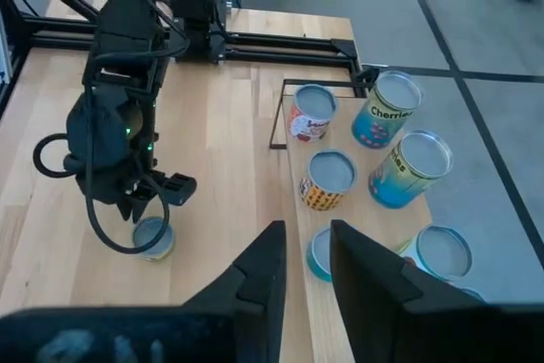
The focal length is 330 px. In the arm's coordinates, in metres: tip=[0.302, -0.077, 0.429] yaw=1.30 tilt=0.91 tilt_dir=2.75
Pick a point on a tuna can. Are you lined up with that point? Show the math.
Tuna can: at (313, 106)
Going straight down, the gripper lands at: (237, 341)
Gap right in the picture ≈ 0.082 m
Gap up in the picture ≈ 0.287 m
Picture right, in the arm's axes = (cos(yaw), sin(yaw)) = (cos(1.30), sin(1.30)) = (0.267, 0.964)
Picture up, in the arm's axes = (-sin(yaw), cos(yaw)) = (-0.964, 0.267)
Move = gap right * picture right + gap up * picture up = 0.082 * (0.267, 0.964) + 0.287 * (-0.964, 0.267) = (-0.255, 0.156) m
Goal = tip + move = (0.302, -0.077) + (-0.255, 0.156) = (0.047, 0.079) m
Length of the move = sqrt((-0.255)^2 + 0.156^2) = 0.299 m
Lined up (within 0.02 m)? 0.299 >= 0.02, so no
